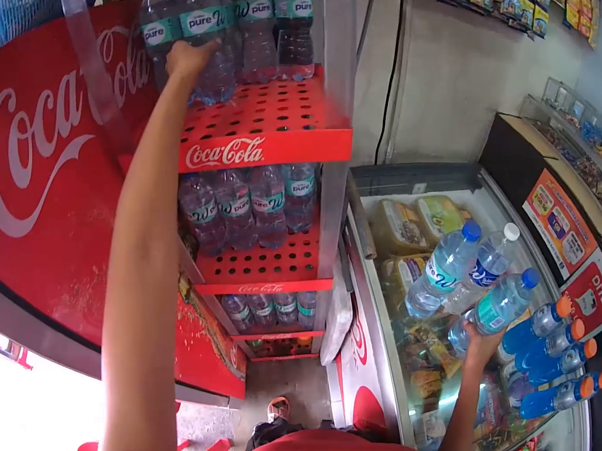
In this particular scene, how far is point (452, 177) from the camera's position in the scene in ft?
3.013

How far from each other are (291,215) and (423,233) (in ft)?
1.470

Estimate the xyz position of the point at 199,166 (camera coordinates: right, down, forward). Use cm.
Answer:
(-13.9, -8.4, 35.0)

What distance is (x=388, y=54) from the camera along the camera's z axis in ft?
1.841

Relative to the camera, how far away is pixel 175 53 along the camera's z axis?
0.953 ft

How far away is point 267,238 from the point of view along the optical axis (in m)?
0.732

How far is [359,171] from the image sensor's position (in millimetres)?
947

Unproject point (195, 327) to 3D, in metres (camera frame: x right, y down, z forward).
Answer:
(-0.284, 0.277, 0.654)

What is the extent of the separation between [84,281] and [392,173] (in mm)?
943

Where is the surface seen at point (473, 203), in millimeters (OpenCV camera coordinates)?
(715, -98, 947)

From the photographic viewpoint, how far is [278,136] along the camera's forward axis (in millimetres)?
366

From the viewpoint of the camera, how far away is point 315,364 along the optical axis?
123.7 cm

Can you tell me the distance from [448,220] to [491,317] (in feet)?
1.900

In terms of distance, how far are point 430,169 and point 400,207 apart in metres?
0.192

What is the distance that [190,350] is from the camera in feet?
1.946

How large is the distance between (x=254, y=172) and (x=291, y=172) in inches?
3.56

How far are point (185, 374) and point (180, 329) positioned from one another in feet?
0.404

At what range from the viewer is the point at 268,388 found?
118.3cm

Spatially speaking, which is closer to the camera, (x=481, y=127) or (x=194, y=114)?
(x=194, y=114)
